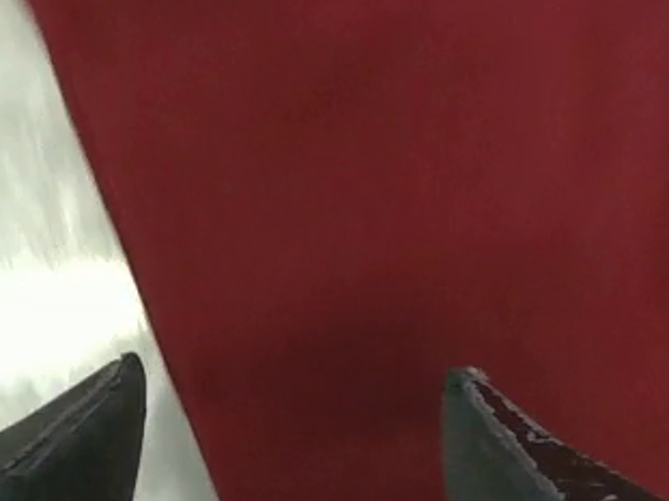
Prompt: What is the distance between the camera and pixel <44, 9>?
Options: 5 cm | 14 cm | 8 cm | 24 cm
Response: 24 cm

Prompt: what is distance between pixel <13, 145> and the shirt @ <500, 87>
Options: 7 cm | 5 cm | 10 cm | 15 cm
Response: 15 cm

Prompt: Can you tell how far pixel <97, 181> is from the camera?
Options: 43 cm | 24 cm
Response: 24 cm

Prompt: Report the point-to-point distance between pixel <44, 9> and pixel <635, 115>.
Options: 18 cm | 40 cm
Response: 18 cm

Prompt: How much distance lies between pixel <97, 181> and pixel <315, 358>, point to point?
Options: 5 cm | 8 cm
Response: 8 cm

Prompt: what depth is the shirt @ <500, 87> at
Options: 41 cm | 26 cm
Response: 26 cm

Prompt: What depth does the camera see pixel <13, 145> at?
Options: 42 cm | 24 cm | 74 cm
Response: 24 cm

